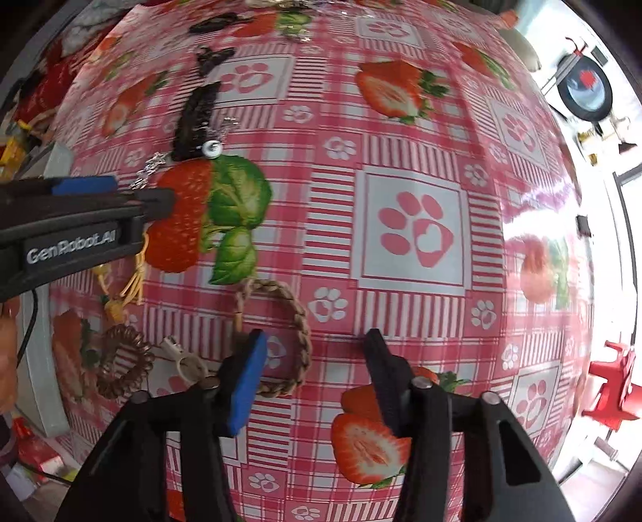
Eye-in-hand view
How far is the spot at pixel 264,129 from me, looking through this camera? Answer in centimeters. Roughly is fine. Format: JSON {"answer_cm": 14}
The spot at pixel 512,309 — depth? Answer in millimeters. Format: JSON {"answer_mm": 126}
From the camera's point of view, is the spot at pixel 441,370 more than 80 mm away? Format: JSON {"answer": true}
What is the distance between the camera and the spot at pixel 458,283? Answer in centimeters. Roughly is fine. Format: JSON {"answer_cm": 13}
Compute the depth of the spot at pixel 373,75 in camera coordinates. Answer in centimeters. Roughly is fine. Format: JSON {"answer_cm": 15}
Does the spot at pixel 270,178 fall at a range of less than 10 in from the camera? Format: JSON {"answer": true}
